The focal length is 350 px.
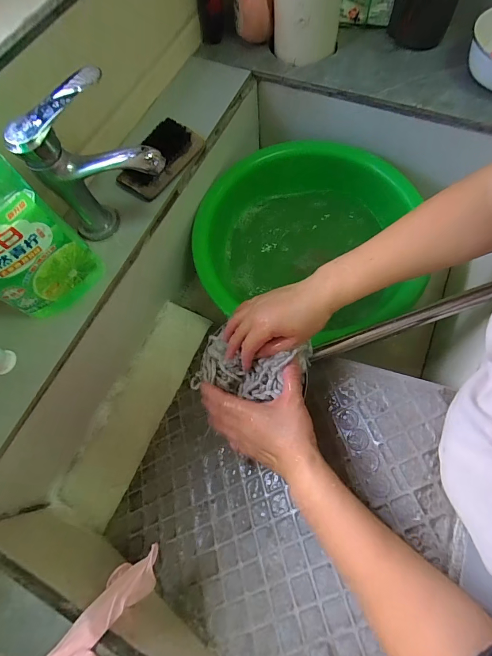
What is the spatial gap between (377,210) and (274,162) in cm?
20.5

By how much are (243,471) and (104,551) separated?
0.732 feet

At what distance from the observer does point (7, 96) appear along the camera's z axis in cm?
51.0

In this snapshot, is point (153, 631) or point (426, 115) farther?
point (426, 115)

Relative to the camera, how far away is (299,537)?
409 mm

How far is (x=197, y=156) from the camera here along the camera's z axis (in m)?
0.487

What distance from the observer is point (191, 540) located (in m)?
0.472

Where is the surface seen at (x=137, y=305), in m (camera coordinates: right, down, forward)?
(-0.186, -0.044, 0.603)

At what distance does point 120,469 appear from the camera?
1.852 feet

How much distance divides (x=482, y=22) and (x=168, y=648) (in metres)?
0.904

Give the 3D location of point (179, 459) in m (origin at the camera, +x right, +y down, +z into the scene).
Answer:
(-0.093, 0.180, 0.529)

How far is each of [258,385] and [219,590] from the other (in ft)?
0.739

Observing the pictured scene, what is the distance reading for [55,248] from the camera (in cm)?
35.7

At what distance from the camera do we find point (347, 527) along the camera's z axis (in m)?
0.315

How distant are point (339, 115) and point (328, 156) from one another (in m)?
0.079

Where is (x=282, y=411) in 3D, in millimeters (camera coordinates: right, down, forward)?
(41, 85, 388)

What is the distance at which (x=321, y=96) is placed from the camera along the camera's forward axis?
1.788 feet

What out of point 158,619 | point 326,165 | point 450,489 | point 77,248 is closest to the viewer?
point 450,489

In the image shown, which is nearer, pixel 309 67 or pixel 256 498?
pixel 256 498

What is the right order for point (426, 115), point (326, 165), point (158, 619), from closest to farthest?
point (158, 619) → point (426, 115) → point (326, 165)

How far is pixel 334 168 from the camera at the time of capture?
0.589 m

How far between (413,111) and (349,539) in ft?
1.894

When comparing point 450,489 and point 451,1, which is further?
point 451,1
